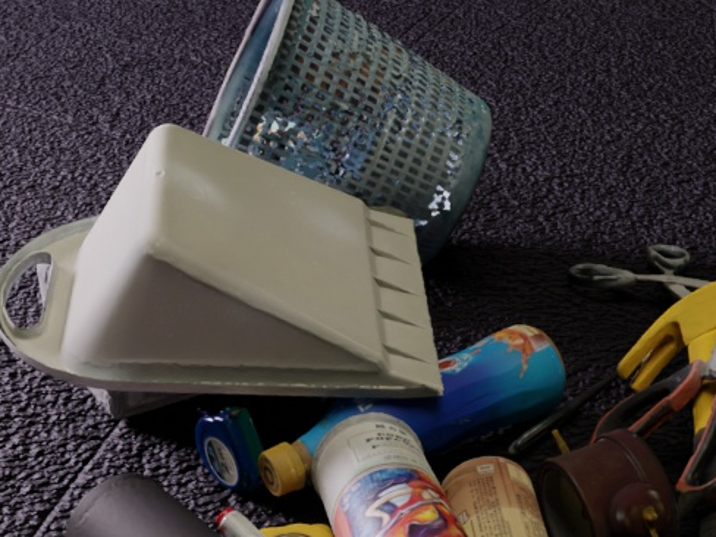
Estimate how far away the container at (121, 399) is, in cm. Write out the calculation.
Edges: (36, 265), (179, 401)
Physical span: about 14.1 cm
Span in pixels = sqrt((179 - 36)^2 + (401 - 265)^2) = 197 px
Focal length: about 1350 px
Distance = focal length * physical span / span in pixels = 1350 * 14.1 / 197 = 96.6 cm
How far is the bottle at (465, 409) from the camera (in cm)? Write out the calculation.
Edges: (264, 486), (560, 355)
Physical span: about 21.2 cm
Span in pixels = sqrt((560 - 264)^2 + (486 - 355)^2) = 324 px
Distance = focal length * physical span / span in pixels = 1350 * 21.2 / 324 = 88.3 cm
